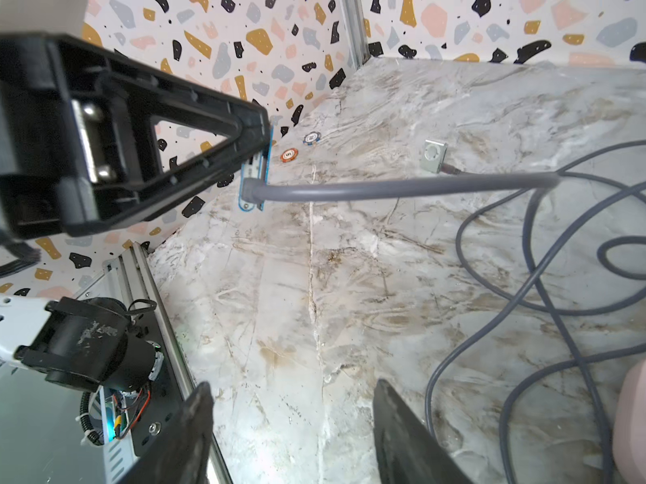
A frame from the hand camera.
the spot at pixel [200, 252] camera distance: 49 cm
depth separation the spot at pixel [378, 454] to the spot at pixel [591, 46]: 37 cm
more distant of the spot at pixel [353, 65] / the spot at pixel [81, 449]: the spot at pixel [353, 65]
estimated depth of the spot at pixel [426, 219]: 38 cm
the spot at pixel [595, 340] camera distance: 26 cm
Euclidean distance the spot at pixel [426, 219] to the spot at pixel [353, 65]: 56 cm
